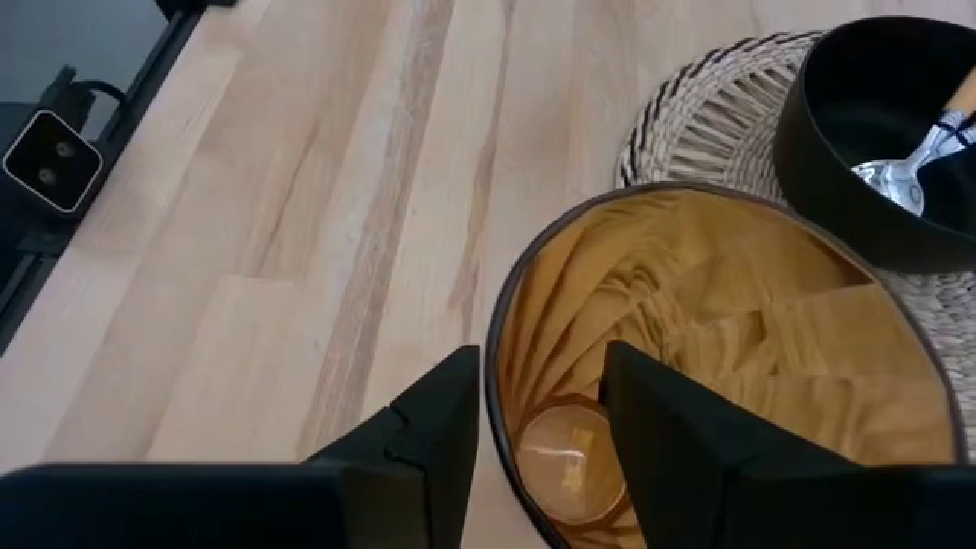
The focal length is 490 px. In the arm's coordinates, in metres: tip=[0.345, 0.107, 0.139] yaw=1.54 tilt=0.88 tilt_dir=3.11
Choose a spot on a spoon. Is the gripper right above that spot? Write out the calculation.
Spoon: at (889, 174)
Going straight down, the gripper lands at: (512, 463)
Error right in the picture ≈ 0.225 m
Error up in the picture ≈ 0.157 m
Picture right, in the arm's axes = (cos(yaw), sin(yaw)) = (cos(1.54), sin(1.54)) = (0.031, 1.000)
Picture up, in the arm's axes = (-sin(yaw), cos(yaw)) = (-1.000, 0.031)
Move = error right × picture right + error up × picture up = 0.225 × (0.031, 1.000) + 0.157 × (-1.000, 0.031) = (-0.150, 0.230) m
Goal = tip + move = (0.345, 0.107) + (-0.150, 0.230) = (0.195, 0.337) m
Length of the move = √((-0.150)² + 0.230²) = 0.275 m
Lined up (within 0.02 m)? 0.275 ≥ 0.02, so no
